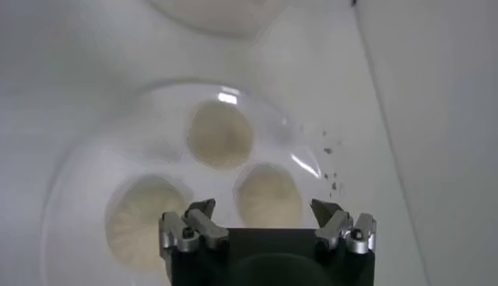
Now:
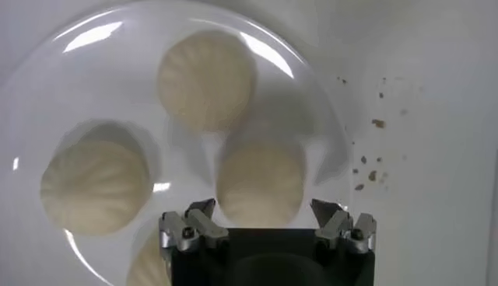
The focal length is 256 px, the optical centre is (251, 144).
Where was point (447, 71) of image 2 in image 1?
[357, 115]
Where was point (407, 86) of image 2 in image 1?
[338, 125]
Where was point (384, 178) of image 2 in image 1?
[341, 187]
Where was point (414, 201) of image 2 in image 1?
[362, 201]
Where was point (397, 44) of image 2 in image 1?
[327, 101]
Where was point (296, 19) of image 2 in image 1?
[265, 89]
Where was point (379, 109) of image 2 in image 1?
[326, 142]
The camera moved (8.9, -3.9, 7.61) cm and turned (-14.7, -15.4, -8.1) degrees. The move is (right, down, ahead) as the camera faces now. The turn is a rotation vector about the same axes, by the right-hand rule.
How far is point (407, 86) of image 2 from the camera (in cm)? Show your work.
Same point in image 1: (338, 125)
Lens distortion: small
Corrected for the turn = (338, 125) rotated by (14.7, 15.4, 8.1) degrees = (440, 69)
Shift in x = 440 - 407 = 33 px
Pixels from centre = 440 - 251 = 189 px
Depth = (focal length · move right - pixels from centre · move ahead) / shift = (256 · 8.9 - 189 · 7.61) / 33 = (2278.4 - 1438.29) / 33 = 840.11 / 33 = 25.5 cm
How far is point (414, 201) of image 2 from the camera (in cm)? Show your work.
Same point in image 1: (362, 201)
Lens distortion: small
Corrected for the turn = (362, 201) rotated by (14.7, 15.4, 8.1) degrees = (445, 160)
Shift in y = 160 - 201 = -41 px
Pixels from centre = 160 - 144 = 16 px
Depth = (focal length · move down - pixels from centre · move ahead) / shift = (256 · (-3.9) - 16 · 7.61) / (-41) = (-998.4 - 121.76) / (-41) = -1120.16 / (-41) = 27.3 cm
